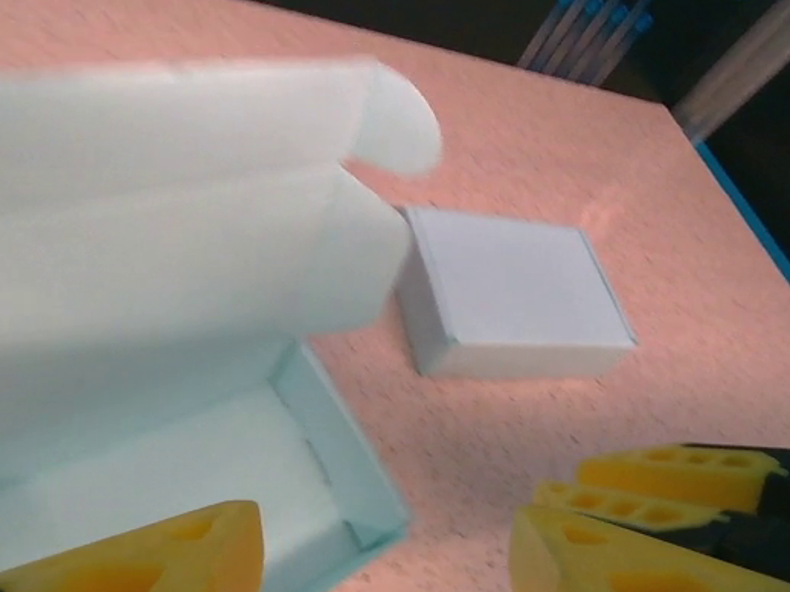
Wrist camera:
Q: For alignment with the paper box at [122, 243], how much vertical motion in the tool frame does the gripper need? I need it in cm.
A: 1.0 centimetres up.
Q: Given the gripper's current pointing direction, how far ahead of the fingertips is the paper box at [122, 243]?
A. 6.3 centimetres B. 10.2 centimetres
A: B.
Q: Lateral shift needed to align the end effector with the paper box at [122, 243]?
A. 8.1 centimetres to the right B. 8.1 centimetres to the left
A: B.
